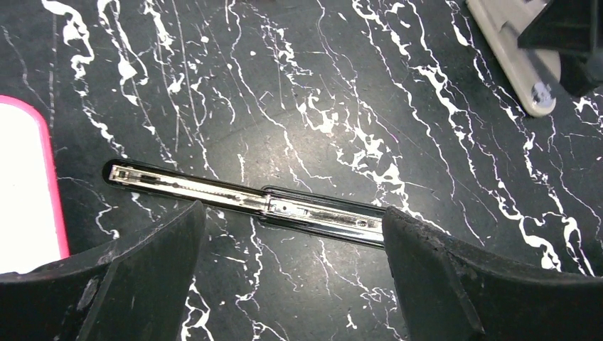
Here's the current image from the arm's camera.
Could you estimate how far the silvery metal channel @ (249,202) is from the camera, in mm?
270 mm
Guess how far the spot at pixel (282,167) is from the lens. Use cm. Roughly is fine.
30 cm
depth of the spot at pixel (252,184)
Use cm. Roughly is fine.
30 cm
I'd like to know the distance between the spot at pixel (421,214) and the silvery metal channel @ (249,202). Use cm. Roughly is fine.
18 cm
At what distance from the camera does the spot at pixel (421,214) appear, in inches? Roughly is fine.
12 in
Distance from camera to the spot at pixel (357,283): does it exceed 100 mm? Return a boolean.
true
